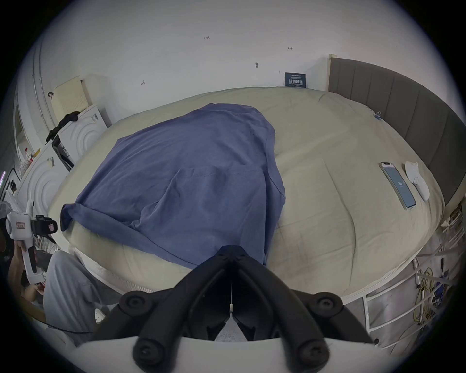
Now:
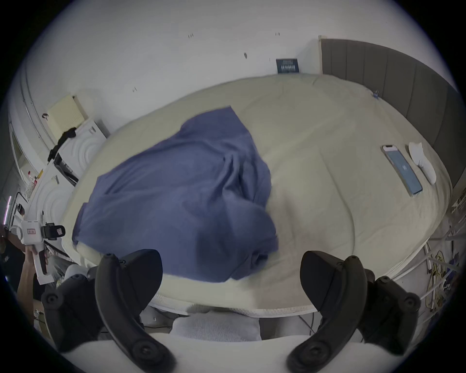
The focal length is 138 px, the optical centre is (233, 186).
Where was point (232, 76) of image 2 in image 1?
[240, 84]
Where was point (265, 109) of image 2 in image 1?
[274, 118]
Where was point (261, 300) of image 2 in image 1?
hidden
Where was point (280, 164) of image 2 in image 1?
[288, 169]
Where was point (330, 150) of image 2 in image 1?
[334, 161]
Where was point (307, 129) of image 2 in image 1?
[313, 140]
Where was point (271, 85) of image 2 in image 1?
[279, 96]
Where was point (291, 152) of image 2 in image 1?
[298, 159]
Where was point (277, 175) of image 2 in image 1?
[285, 179]
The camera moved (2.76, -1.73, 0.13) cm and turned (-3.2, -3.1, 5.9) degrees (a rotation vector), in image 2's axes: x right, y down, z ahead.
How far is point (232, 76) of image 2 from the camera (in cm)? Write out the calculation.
In image 1: (240, 84)
Lens distortion: too large to triangulate
Depth ≈ 84.1 cm
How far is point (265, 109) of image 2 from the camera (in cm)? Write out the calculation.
In image 1: (274, 118)
Lens distortion: too large to triangulate
Depth ≈ 36.5 cm
